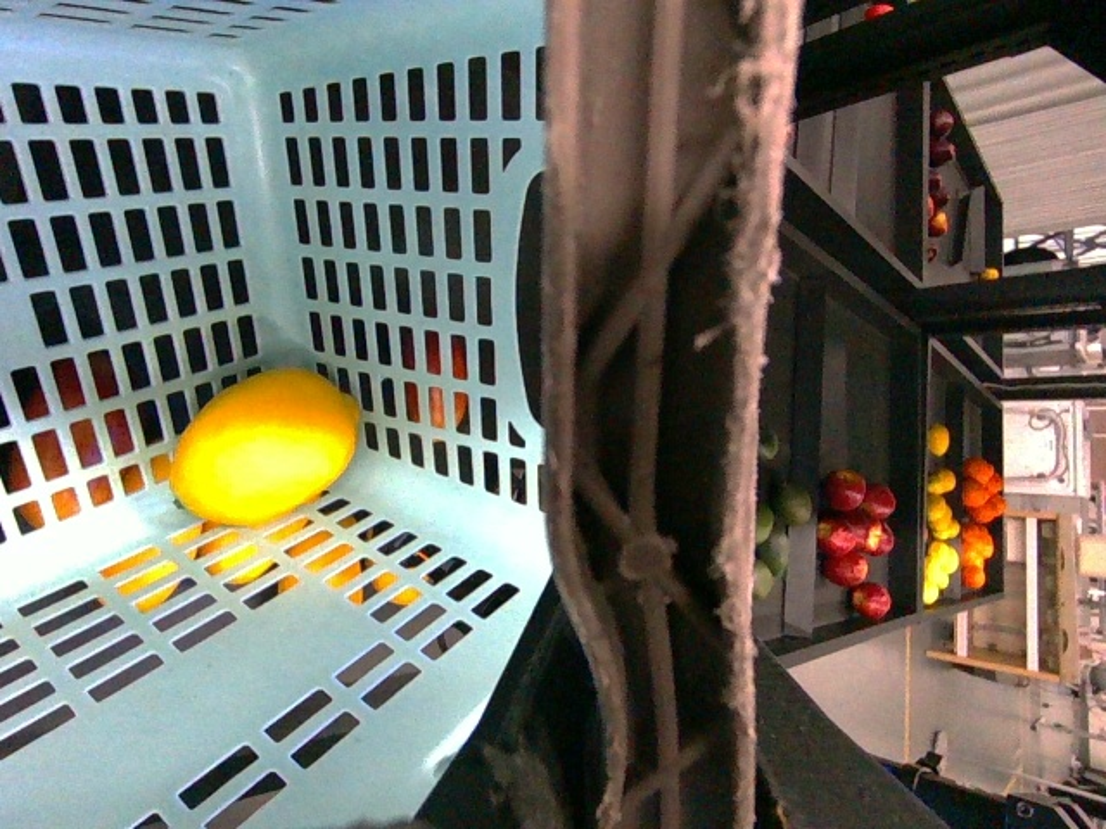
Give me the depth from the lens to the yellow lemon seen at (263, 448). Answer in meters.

0.291

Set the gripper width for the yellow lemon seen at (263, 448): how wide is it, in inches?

3.2

